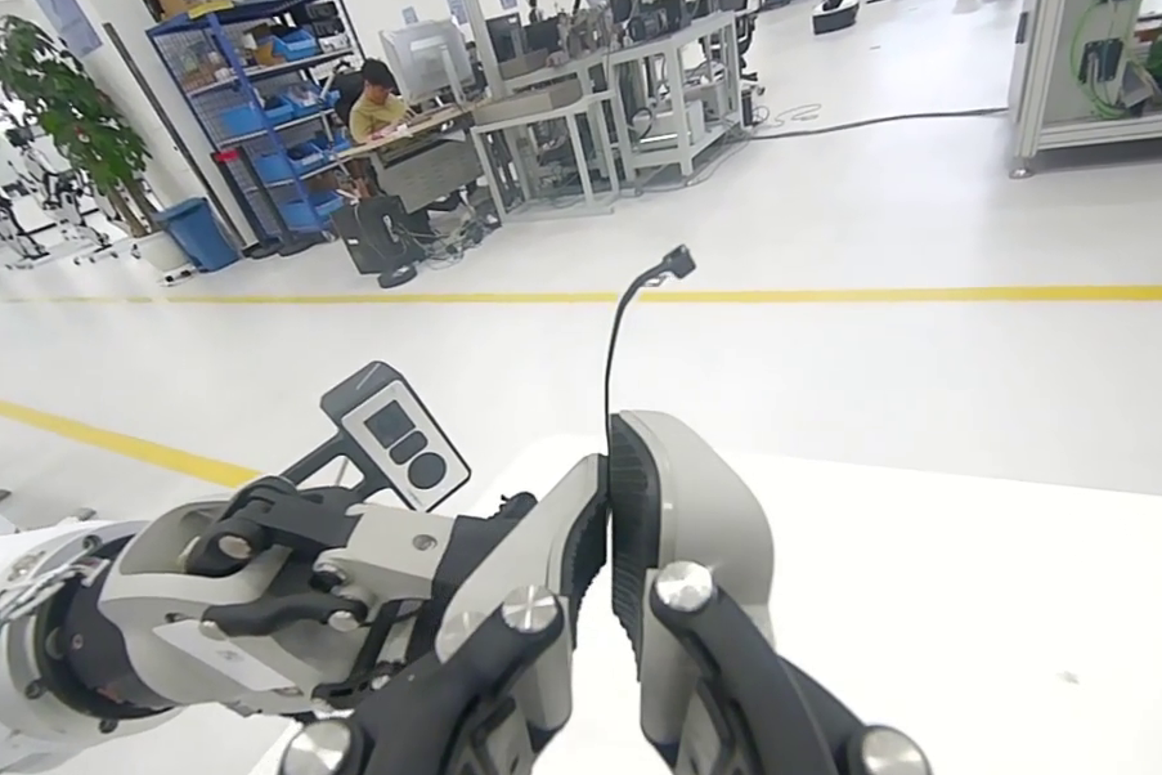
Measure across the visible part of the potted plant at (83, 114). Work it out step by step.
Physical size ≈ 50.8 cm
Endpoints: (54, 142), (106, 95)
Size in the image = √((106 - 54)² + (142 - 95)²) = 70 px
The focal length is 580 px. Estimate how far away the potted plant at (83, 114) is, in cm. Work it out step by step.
Depth = focal length · physical size / size in the image = 580 · 50.8 / 70 = 420.9 cm
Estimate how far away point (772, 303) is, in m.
2.269
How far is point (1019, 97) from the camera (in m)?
2.554
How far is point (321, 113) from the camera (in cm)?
438.9
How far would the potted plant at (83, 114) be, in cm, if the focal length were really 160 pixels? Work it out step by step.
Depth = focal length · physical size / size in the image = 160 · 50.8 / 70 = 116.1 cm
